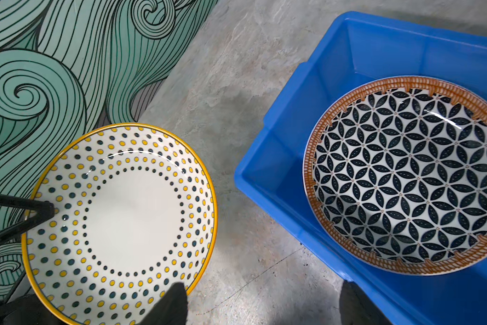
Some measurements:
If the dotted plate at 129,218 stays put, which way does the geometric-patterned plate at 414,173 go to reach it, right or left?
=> left
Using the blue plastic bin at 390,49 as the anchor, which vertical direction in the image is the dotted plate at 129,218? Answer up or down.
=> down
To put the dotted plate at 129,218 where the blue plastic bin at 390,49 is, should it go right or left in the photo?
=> right
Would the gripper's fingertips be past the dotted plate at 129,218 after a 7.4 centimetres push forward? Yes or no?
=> no
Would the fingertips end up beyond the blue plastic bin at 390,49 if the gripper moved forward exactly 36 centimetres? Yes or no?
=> yes
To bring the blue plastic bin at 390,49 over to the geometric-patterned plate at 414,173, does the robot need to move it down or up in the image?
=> down
